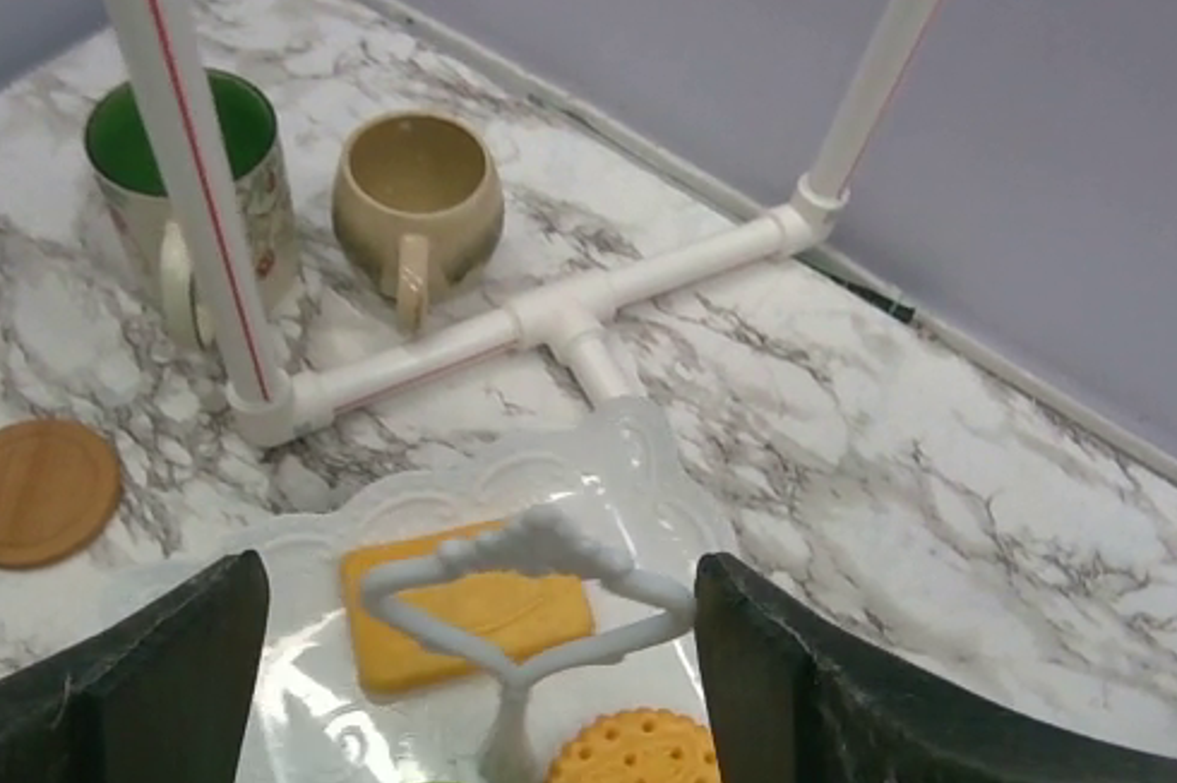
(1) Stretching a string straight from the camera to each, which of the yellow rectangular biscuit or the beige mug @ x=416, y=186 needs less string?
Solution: The yellow rectangular biscuit
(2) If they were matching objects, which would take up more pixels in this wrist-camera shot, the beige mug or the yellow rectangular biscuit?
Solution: The yellow rectangular biscuit
